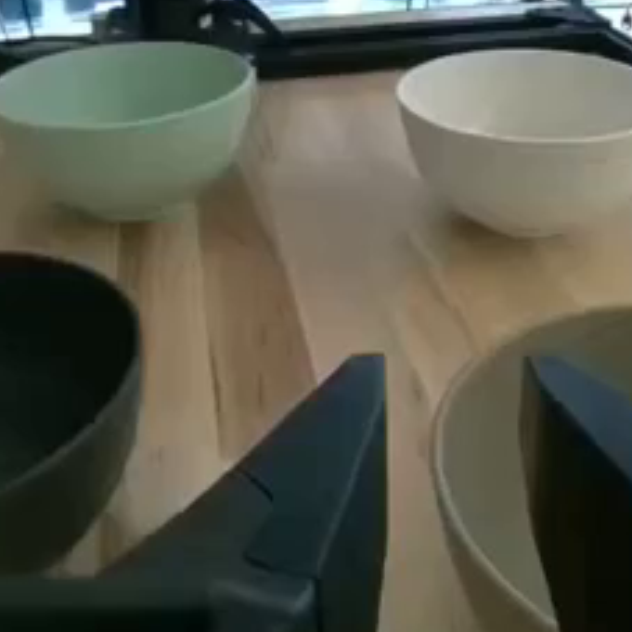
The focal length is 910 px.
Should the top bowl near (143,154) be moved right or left so that it lands in the horizontal middle of the photo? right
To bring the white bowl near (533,146) to the top bowl near (143,154), should the robot move it toward the left or the right side of the image? left
Compared with 0.3 m, is the top bowl near (143,154) narrower? yes
